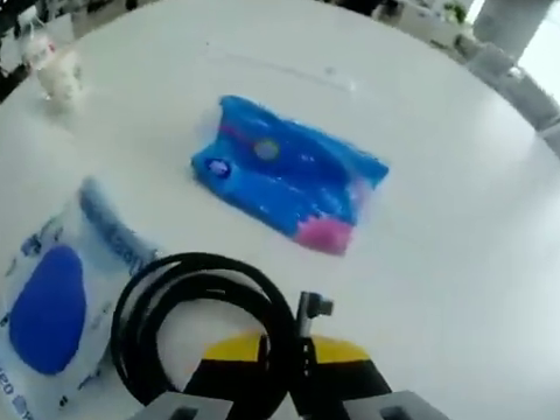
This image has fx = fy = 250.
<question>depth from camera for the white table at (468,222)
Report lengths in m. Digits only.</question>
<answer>0.206</answer>
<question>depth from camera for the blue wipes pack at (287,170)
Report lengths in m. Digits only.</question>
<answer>0.175</answer>
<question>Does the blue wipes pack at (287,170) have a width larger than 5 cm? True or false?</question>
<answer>True</answer>
